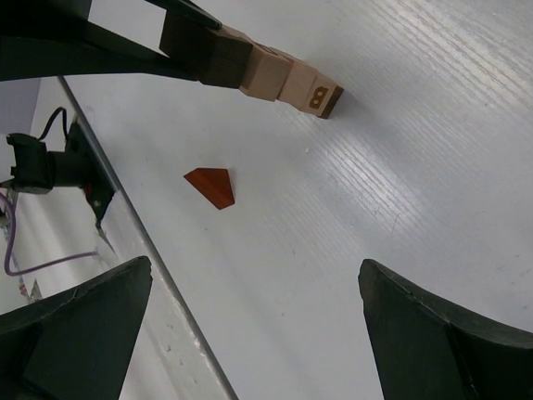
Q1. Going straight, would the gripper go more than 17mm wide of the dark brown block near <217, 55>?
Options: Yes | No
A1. Yes

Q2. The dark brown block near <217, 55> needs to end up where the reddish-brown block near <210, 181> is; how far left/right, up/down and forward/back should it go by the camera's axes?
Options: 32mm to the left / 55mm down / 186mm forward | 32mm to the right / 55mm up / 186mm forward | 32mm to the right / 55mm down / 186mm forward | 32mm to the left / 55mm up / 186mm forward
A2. 32mm to the left / 55mm down / 186mm forward

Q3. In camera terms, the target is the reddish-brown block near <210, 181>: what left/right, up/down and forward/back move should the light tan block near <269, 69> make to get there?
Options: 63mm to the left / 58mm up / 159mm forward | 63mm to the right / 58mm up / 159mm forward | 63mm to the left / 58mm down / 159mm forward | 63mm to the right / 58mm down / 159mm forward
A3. 63mm to the left / 58mm down / 159mm forward

